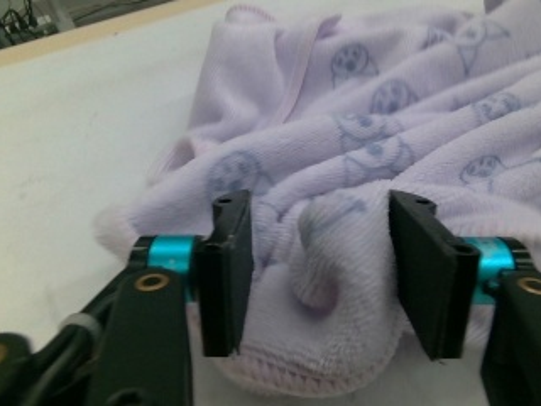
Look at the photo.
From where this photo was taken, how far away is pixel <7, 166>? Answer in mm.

198 millimetres

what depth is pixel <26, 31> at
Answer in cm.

155.1 centimetres

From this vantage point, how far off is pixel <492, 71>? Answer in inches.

7.0 inches

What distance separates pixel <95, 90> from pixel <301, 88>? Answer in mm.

136 millimetres

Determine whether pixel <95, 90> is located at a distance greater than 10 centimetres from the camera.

yes

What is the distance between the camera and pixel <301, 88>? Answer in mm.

190 millimetres

